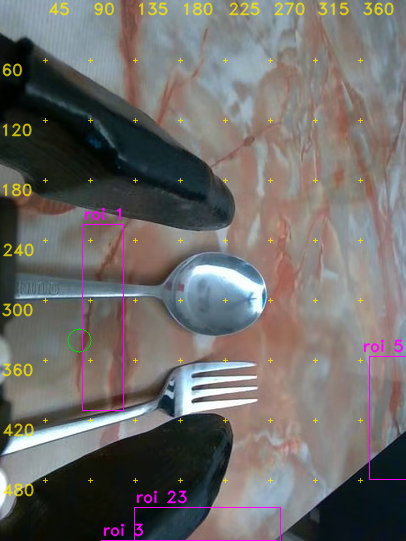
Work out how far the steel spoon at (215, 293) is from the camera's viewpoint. Around 15.1 cm.
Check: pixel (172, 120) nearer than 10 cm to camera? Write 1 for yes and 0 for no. 0
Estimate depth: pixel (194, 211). Around 7.9 cm.
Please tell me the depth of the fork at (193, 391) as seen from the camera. Around 15.5 cm.
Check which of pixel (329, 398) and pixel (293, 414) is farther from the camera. Pixel (329, 398).
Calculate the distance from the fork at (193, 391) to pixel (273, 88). Around 18.9 cm.
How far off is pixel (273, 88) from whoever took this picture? Around 21.8 cm.
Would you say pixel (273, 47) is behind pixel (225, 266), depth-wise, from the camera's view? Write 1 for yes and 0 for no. 1
